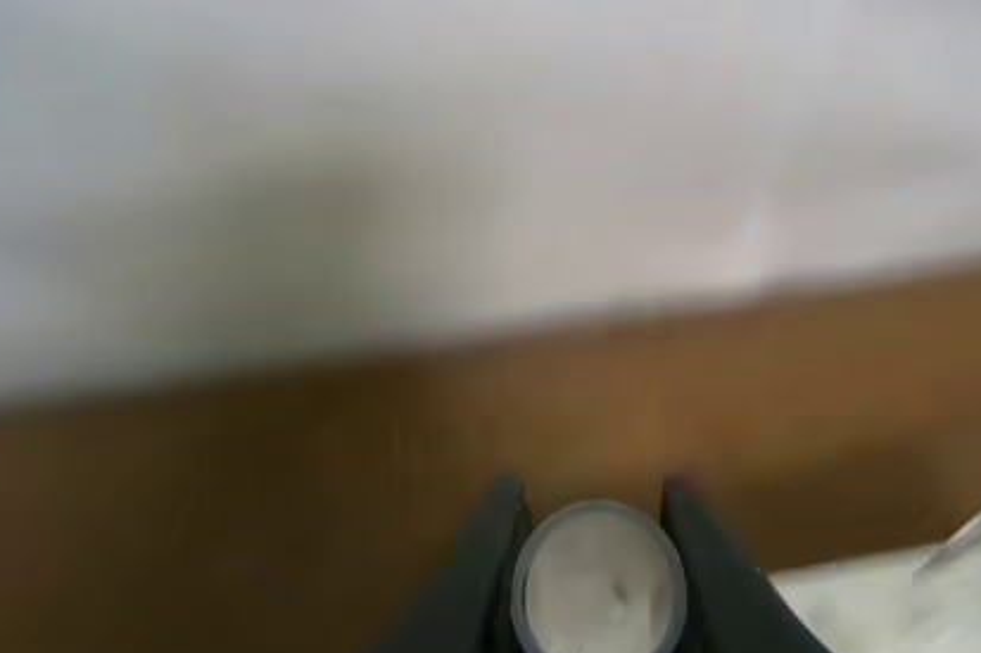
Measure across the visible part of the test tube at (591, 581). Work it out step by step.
True size ≈ 1.6 cm
Edge pixels: (511, 581), (685, 581)
Size in pixels = 685 − 511 = 174 px
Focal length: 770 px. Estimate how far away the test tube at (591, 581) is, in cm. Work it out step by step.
Distance = focal length × true size / size in pixels = 770 × 1.6 / 174 = 7.1 cm
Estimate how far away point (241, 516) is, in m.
0.28
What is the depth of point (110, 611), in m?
0.26
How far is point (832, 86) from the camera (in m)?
0.27
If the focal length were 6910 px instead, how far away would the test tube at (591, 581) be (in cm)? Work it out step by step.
Distance = focal length × true size / size in pixels = 6910 × 1.6 / 174 = 63.5 cm
